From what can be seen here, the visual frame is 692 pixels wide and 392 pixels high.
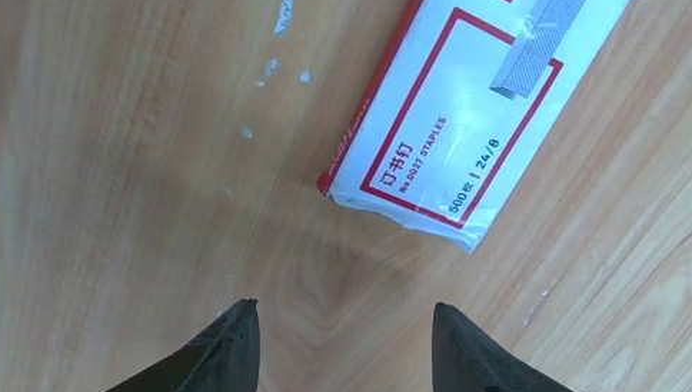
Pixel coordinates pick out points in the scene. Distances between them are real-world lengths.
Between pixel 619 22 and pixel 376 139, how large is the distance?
2.38 inches

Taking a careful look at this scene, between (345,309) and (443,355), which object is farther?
(345,309)

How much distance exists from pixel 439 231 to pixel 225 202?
0.051 metres

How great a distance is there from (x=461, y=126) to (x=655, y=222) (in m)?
0.068

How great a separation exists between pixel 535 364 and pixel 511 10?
4.11 inches

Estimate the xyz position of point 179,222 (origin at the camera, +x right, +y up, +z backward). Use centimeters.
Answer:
(-4.0, -0.6, -14.8)

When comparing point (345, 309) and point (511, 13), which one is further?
point (345, 309)

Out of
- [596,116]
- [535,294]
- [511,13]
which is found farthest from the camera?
[535,294]

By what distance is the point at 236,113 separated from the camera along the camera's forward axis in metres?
0.139

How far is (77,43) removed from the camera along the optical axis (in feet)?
0.424

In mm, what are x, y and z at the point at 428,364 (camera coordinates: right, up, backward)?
(24, -48, -174)

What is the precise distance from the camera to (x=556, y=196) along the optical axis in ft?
0.511

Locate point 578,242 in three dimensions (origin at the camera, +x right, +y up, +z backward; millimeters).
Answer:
(61, -12, -162)

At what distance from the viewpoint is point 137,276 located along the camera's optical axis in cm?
15.3

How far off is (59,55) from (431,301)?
0.106m

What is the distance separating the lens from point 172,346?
16.3cm

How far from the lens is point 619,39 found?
0.141 meters

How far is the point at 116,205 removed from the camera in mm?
145

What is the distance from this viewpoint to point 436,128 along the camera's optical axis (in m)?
0.133

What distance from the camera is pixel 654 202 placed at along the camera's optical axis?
160 millimetres

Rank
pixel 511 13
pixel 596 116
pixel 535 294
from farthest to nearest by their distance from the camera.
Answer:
1. pixel 535 294
2. pixel 596 116
3. pixel 511 13

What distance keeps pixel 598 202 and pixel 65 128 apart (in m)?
0.129

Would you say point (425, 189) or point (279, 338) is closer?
point (425, 189)
